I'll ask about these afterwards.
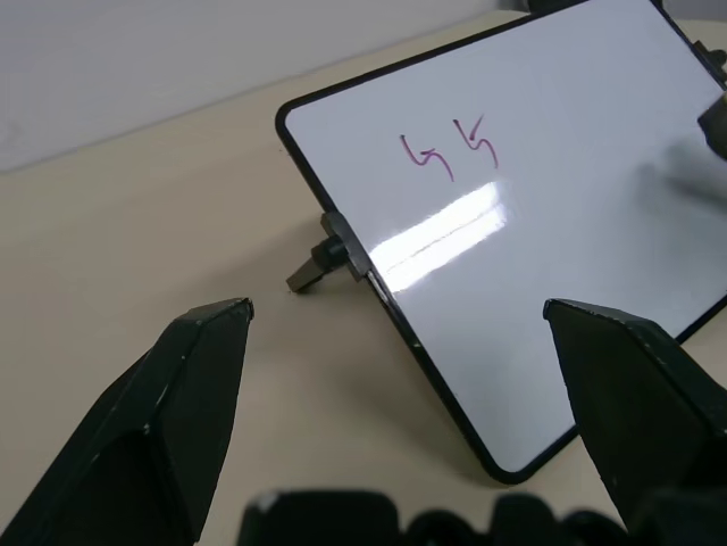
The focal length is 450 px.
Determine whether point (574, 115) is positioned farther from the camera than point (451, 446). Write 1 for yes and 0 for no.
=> 1
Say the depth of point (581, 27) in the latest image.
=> It's about 27cm away.
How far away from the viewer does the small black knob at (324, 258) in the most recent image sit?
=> The small black knob at (324, 258) in the most recent image sits about 19cm away.
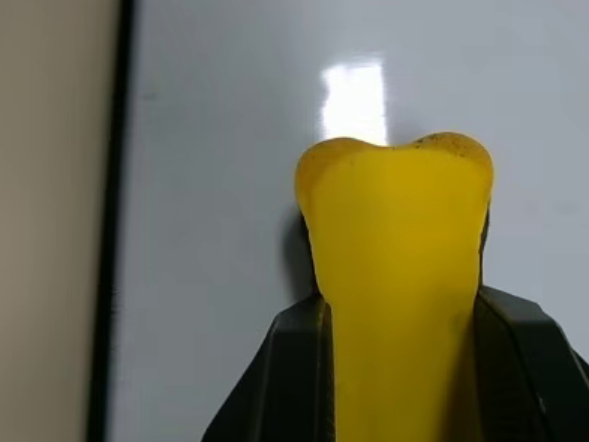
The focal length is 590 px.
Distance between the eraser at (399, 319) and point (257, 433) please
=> Estimated: 4cm.
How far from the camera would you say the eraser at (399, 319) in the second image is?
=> Maybe 9cm.
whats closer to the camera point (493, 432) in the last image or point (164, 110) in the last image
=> It's point (493, 432) in the last image.
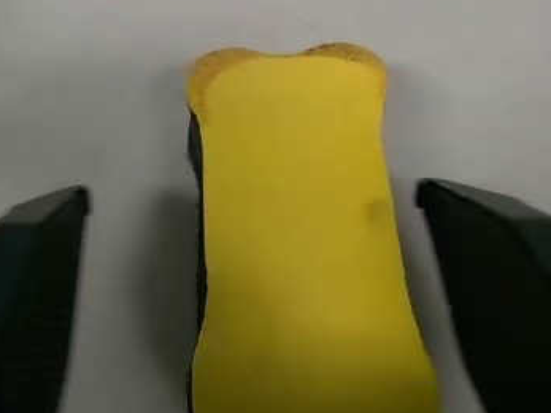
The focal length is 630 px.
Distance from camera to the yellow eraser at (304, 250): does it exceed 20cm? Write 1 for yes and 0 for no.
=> 0
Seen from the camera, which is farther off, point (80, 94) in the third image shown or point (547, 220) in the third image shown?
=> Point (80, 94) in the third image shown, it's more distant.
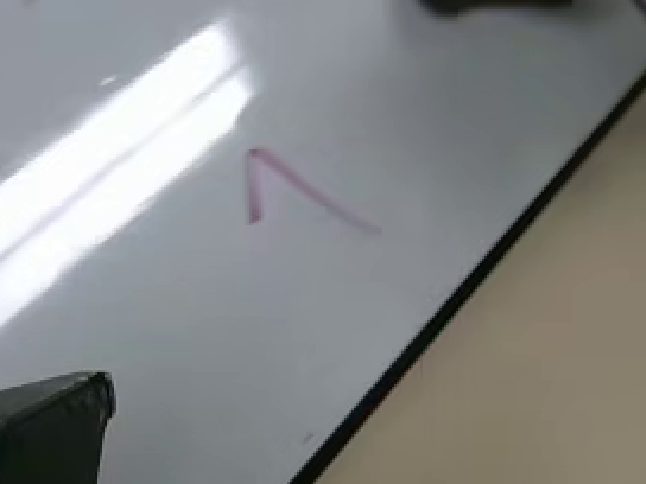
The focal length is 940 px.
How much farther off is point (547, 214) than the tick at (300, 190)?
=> By about 5cm.
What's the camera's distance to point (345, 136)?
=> Depth: 24cm.
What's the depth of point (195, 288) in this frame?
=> Close to 21cm.
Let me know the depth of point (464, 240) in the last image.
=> About 25cm.
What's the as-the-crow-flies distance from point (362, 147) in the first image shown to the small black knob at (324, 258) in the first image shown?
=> It comes to 6cm.
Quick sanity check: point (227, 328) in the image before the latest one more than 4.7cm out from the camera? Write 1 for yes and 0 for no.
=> 1
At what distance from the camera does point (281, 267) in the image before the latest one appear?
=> 10cm, roughly.
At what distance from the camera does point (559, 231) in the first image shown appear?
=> Around 22cm.
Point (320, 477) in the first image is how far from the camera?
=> The depth is 20cm.
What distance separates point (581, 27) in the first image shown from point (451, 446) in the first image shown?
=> Estimated: 25cm.
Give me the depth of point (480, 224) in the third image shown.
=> The camera is 9cm from point (480, 224) in the third image shown.
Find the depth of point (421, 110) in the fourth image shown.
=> 26cm.
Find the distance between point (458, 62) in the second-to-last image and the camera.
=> It's 14cm away.
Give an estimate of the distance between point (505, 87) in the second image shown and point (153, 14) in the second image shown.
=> I'd say 8cm.
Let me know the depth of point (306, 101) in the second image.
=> The camera is 13cm from point (306, 101) in the second image.
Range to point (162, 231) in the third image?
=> Looks like 12cm.
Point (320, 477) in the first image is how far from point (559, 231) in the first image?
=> Approximately 16cm.
